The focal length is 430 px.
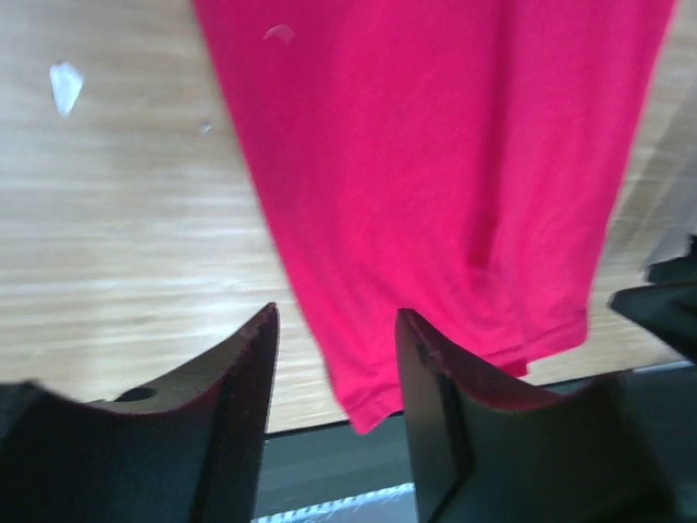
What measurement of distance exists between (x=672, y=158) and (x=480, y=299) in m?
0.146

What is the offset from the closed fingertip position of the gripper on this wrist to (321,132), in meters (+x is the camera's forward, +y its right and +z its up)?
(0.024, -0.008, 0.072)

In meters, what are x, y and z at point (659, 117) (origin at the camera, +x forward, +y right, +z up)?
(0.238, 0.174, 0.083)

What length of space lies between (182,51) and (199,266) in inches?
3.66

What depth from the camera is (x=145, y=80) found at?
0.498 ft

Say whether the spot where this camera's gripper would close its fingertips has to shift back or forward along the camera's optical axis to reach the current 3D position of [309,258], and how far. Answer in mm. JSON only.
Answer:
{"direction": "forward", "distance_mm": 64}

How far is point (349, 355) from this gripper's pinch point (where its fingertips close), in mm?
123

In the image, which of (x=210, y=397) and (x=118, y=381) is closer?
(x=210, y=397)

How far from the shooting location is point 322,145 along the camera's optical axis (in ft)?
0.582

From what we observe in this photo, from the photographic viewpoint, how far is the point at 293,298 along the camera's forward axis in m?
0.231

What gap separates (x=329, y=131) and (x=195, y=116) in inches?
2.06

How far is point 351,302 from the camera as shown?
0.239 metres

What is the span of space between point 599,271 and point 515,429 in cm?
30.2

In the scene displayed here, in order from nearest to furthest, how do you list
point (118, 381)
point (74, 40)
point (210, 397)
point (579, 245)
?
point (210, 397), point (74, 40), point (118, 381), point (579, 245)

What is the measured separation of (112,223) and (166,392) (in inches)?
5.03

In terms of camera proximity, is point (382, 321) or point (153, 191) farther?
point (382, 321)

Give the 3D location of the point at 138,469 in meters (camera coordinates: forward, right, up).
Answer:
(0.054, -0.027, -0.026)

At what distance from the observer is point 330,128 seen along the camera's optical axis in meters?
0.174

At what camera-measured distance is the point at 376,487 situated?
38.0cm

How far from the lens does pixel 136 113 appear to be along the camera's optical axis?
6.19 inches

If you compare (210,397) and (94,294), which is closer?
(210,397)

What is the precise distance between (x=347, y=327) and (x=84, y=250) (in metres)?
0.139

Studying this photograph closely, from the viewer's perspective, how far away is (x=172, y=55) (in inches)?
5.90

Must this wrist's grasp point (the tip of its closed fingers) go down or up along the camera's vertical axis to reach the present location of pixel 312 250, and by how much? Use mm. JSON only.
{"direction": "up", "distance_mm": 25}

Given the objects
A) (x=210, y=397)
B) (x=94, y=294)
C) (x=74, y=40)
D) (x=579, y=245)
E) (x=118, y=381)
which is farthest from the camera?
(x=579, y=245)

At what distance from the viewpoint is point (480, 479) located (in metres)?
0.064

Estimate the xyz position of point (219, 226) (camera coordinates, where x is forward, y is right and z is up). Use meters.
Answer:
(0.194, -0.059, 0.017)
